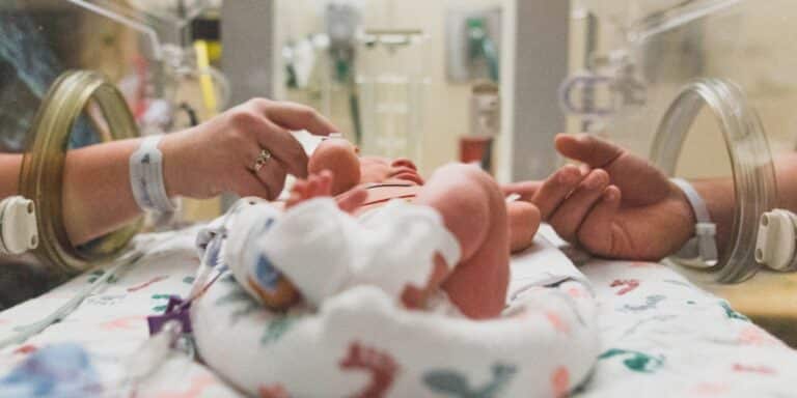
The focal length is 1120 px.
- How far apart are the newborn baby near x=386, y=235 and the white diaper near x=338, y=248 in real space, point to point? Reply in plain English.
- Straight-line distance, the newborn baby near x=386, y=235 to the white diaper near x=338, y=248: 0.034 m.
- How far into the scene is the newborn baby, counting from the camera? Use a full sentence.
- The camera sees the newborn baby at a depth of 0.751 m.
